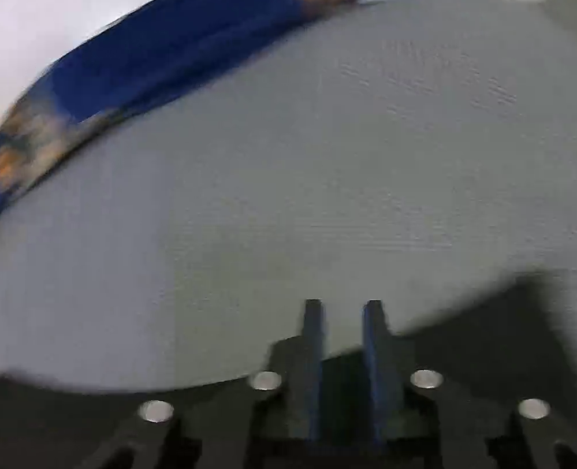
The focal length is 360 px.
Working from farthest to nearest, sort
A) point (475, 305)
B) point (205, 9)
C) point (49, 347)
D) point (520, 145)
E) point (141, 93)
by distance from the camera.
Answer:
point (141, 93) → point (205, 9) → point (49, 347) → point (520, 145) → point (475, 305)

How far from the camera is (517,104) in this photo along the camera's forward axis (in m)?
0.199

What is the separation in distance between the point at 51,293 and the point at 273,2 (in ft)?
1.264

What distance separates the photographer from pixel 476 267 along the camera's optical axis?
6.63 inches

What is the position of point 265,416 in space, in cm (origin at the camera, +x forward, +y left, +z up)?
(7.7, 0.7, -4.3)

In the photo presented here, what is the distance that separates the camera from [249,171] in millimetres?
271

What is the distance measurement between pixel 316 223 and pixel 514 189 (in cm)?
12.5

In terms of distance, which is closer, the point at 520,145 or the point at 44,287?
the point at 520,145

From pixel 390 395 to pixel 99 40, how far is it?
0.458 metres

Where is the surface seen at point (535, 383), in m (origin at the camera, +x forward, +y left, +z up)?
(0.129, -0.115, -0.074)

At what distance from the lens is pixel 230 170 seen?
11.03 inches

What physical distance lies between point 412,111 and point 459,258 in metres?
0.118

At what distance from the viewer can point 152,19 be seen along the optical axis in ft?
1.074

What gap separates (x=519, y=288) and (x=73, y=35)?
0.563 meters

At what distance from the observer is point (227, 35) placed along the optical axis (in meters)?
0.329

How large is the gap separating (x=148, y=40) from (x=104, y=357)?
1.058ft

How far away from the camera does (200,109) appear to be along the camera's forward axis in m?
0.347

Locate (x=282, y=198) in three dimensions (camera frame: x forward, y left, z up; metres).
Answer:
(0.245, 0.005, 0.024)

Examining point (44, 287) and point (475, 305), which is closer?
point (475, 305)

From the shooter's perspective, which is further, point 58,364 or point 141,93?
point 141,93

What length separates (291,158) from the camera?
0.259m

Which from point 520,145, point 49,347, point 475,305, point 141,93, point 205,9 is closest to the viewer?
point 475,305

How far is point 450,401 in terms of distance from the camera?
7.0 cm
